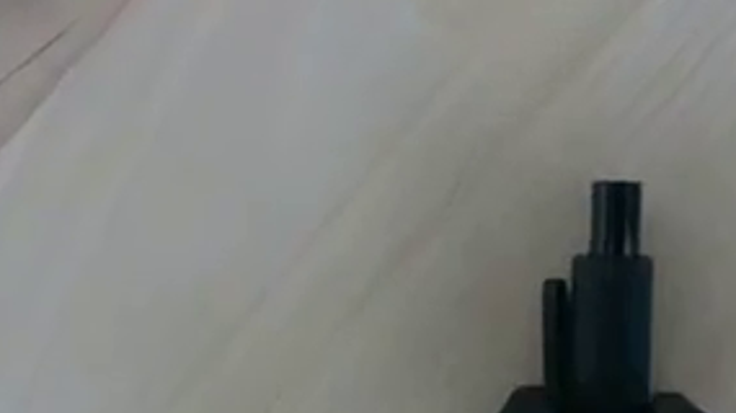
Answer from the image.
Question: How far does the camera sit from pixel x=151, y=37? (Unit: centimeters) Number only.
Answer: 11.0

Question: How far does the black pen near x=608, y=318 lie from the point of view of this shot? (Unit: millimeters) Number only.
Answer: 93

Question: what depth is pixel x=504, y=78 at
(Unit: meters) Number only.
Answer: 0.103

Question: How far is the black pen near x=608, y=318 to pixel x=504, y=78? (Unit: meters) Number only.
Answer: 0.032

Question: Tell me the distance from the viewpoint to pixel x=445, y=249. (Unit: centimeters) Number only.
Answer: 10.4

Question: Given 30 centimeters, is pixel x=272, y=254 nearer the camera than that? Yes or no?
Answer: Yes.

